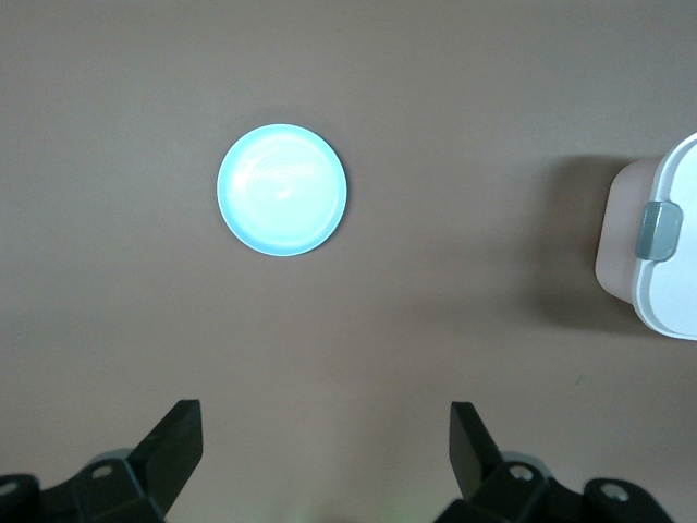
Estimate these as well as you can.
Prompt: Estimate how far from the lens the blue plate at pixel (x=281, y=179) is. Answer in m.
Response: 0.603 meters

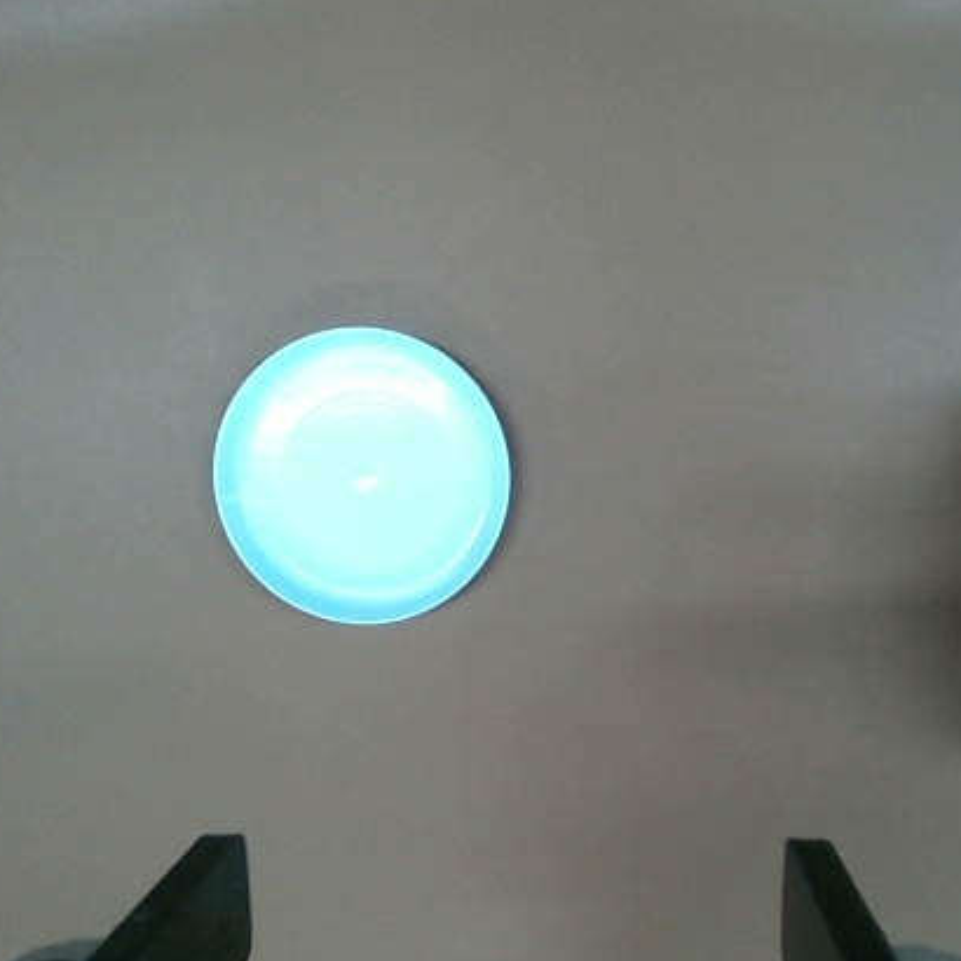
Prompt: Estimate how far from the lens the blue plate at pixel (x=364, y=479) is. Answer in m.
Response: 0.573 meters

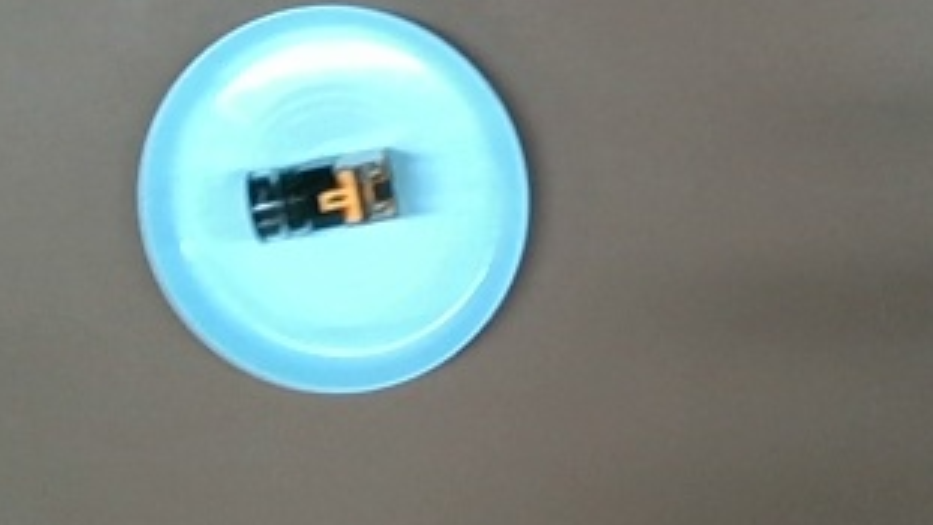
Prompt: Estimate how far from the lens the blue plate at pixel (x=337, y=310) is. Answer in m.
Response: 0.568 meters

